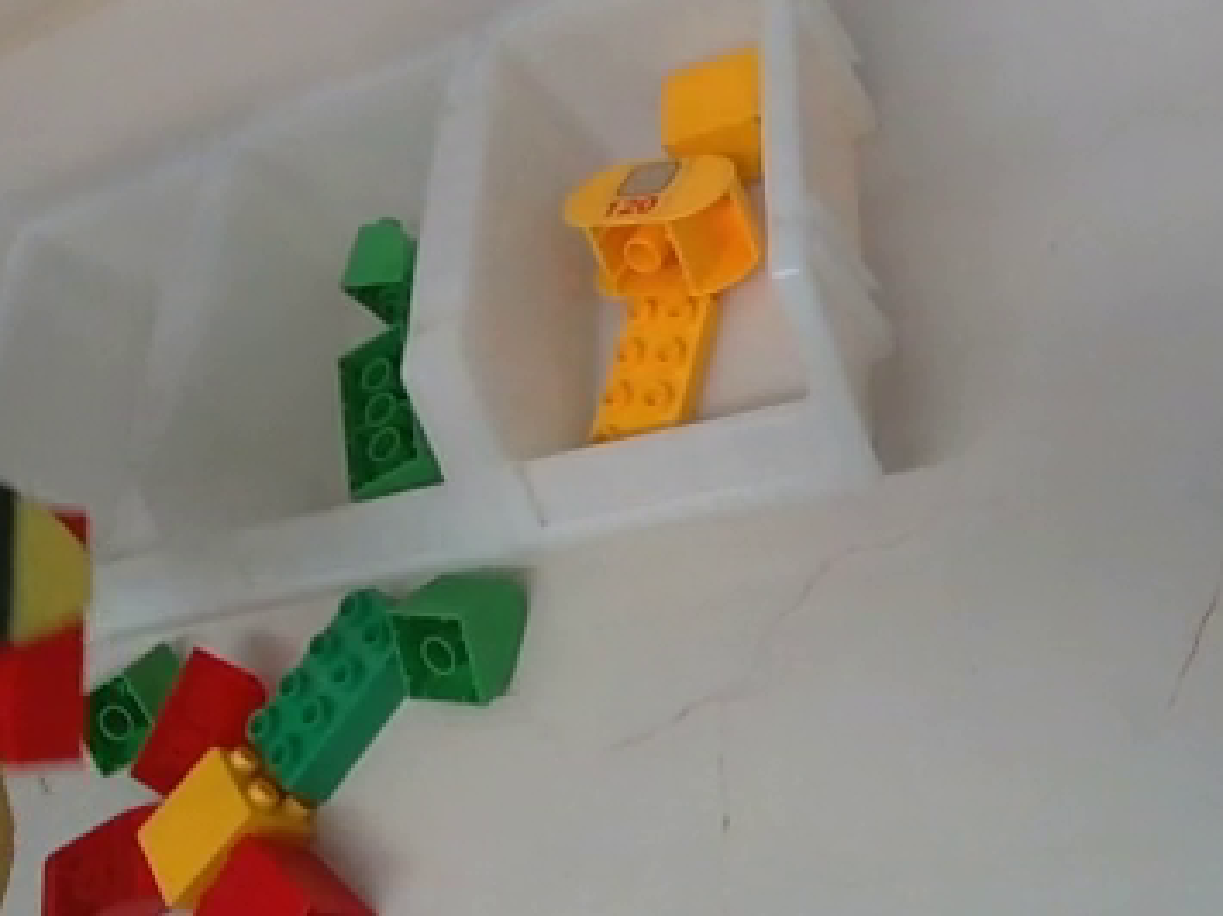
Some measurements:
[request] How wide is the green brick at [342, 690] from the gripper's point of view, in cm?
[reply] Probably around 3 centimetres.
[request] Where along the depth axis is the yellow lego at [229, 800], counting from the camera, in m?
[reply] Roughly 0.42 metres.
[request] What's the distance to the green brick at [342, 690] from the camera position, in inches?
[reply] Looks like 17 inches.
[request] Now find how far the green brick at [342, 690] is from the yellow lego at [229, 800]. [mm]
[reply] About 47 millimetres apart.
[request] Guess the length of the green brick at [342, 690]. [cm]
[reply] I'd put the green brick at [342, 690] at 6 centimetres.
